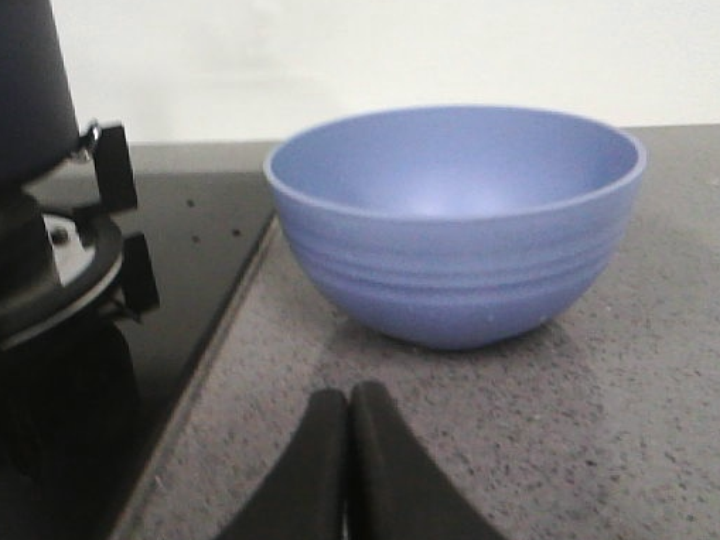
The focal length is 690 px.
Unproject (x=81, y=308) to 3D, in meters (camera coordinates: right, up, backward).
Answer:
(-0.127, -0.018, -0.316)

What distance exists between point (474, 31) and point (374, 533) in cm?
53.3

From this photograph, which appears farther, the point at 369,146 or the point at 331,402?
the point at 369,146

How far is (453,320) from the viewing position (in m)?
0.243

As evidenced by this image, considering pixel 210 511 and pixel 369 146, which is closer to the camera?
pixel 210 511

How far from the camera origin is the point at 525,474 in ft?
0.719

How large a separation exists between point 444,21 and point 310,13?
10.7 centimetres

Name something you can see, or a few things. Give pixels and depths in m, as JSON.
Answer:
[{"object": "light blue bowl", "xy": [454, 221], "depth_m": 0.215}]

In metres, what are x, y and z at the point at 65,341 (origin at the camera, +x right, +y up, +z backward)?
(-0.126, -0.030, -0.297)

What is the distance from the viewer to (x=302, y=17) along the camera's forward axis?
0.550 metres

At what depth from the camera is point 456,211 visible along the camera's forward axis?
1.130ft

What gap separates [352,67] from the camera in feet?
1.857

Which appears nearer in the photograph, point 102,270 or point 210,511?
point 210,511

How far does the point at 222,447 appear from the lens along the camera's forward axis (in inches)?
9.39

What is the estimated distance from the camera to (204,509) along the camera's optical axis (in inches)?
8.42

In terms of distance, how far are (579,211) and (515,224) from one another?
0.022 m

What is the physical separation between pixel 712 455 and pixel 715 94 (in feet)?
1.445

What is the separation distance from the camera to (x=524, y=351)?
0.279 m
